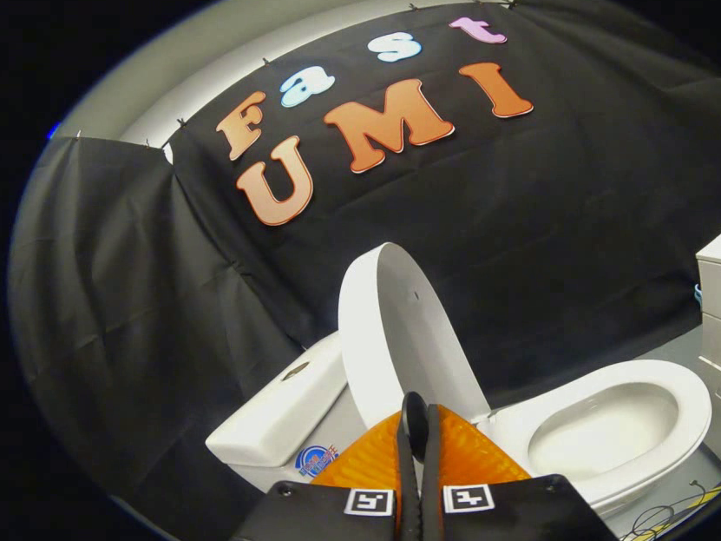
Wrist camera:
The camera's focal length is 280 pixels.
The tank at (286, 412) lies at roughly 28 cm from the camera.
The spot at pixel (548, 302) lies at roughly 80 cm from the camera.
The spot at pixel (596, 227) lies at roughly 70 cm from the camera.
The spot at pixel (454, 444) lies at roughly 9 cm from the camera.
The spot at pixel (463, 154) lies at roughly 80 cm from the camera.
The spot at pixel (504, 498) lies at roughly 5 cm from the camera.
